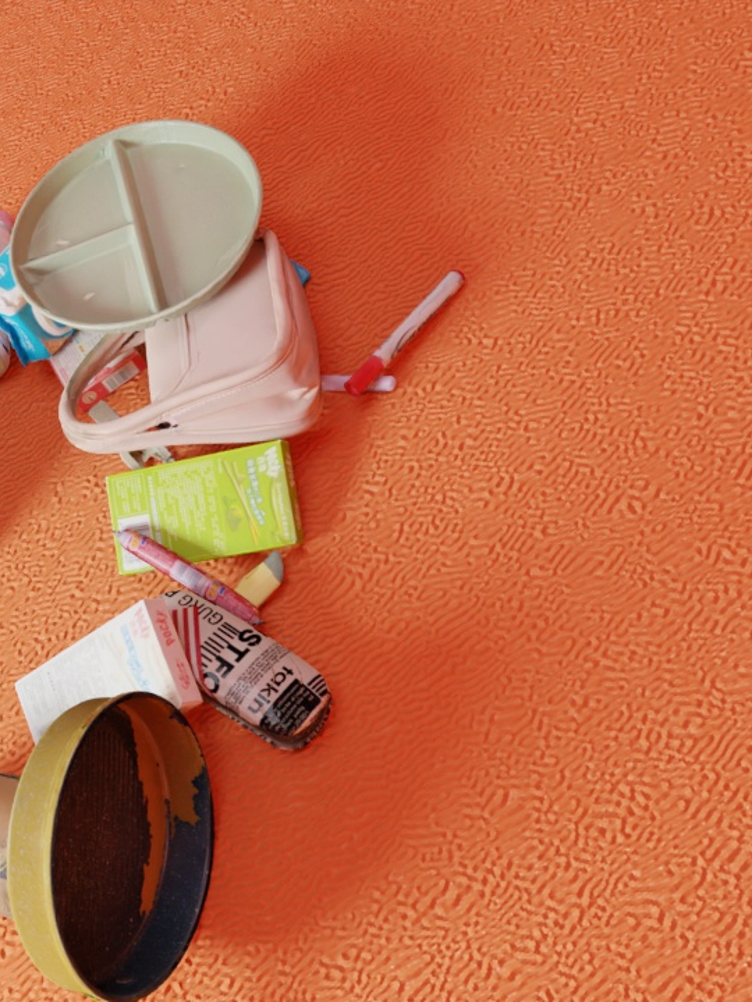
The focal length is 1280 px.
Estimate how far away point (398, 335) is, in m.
1.048
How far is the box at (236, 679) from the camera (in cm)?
96.2
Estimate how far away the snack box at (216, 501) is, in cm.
103.8
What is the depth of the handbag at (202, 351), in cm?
107.9
